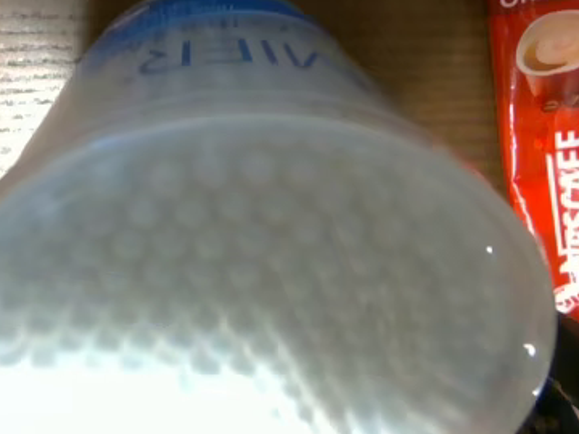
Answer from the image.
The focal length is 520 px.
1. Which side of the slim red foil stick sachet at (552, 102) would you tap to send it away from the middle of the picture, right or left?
Left.
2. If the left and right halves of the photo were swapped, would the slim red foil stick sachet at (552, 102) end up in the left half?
Yes.
